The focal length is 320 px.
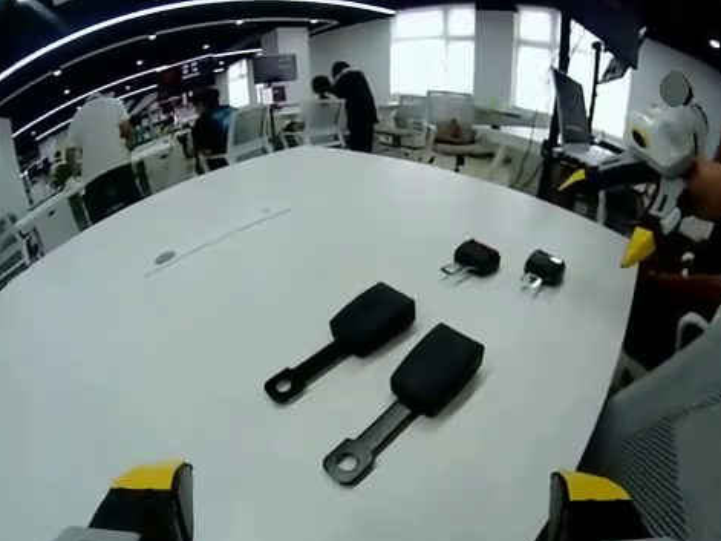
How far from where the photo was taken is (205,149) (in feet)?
7.10

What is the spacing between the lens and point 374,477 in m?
0.19

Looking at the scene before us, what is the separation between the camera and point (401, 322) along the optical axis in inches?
11.82

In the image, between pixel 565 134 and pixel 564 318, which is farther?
pixel 565 134

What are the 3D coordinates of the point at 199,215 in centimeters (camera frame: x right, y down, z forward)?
(-33.0, -12.3, 60.9)

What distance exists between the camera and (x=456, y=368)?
239 mm

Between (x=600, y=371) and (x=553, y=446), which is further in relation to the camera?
(x=600, y=371)

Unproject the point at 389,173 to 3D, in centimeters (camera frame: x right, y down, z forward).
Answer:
(7.0, -23.7, 76.7)

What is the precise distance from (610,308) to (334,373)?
36.3cm

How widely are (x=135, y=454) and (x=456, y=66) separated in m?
5.18

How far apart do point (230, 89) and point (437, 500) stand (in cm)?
583.6

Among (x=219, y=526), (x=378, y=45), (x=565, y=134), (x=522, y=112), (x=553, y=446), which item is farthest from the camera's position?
(x=378, y=45)

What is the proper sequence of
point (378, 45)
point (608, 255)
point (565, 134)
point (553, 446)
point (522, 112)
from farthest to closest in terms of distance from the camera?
point (378, 45) → point (522, 112) → point (565, 134) → point (608, 255) → point (553, 446)

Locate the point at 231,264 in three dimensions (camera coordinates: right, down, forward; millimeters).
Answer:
(-180, -12, 432)

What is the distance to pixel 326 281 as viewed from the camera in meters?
0.39

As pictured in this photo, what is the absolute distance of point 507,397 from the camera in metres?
0.24

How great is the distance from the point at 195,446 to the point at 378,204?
0.49 meters

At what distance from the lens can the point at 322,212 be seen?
56.6 centimetres

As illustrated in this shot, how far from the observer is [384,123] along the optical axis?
4103mm

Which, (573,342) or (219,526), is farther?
(573,342)

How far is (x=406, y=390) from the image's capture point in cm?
23.2

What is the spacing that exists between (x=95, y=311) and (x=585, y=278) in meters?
0.71

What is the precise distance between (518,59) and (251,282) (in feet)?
15.98
